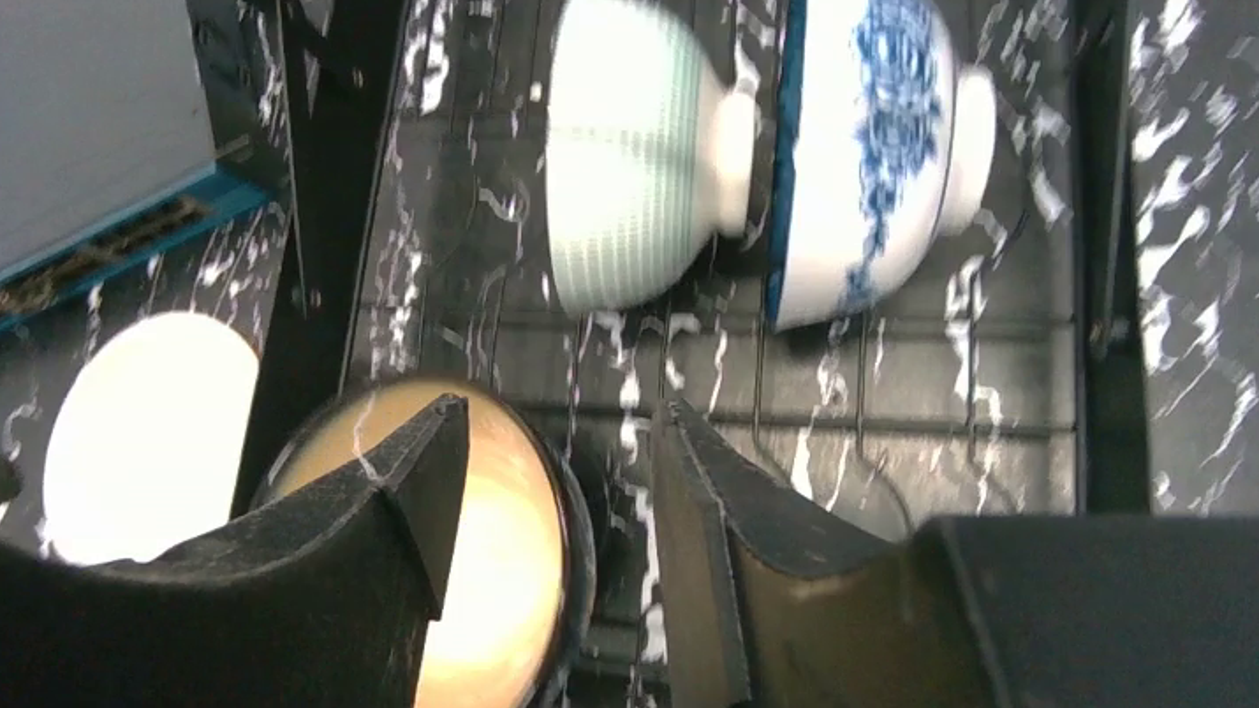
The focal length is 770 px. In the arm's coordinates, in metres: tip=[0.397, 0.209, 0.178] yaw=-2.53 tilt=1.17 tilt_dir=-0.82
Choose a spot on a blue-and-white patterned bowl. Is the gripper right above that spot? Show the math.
Blue-and-white patterned bowl: pixel (886, 120)
Going straight down, the gripper lands at: (704, 469)
Gap right in the image ≈ 0.071 m
Gap up in the image ≈ 0.076 m
Image right, in the arm's axes = (cos(yaw), sin(yaw)) = (cos(-2.53), sin(-2.53)) = (-0.819, -0.574)
Image up, in the arm's axes = (-sin(yaw), cos(yaw)) = (0.574, -0.819)
Move = gap right · image right + gap up · image up = 0.071 · (-0.819, -0.574) + 0.076 · (0.574, -0.819) = (-0.015, -0.103) m
Target = tip + move = (0.397, 0.209) + (-0.015, -0.103) = (0.382, 0.106) m
Length of the move = √((-0.015)² + (-0.103)²) = 0.104 m
Lined up (within 0.02 m)? 0.104 ≥ 0.02, so no
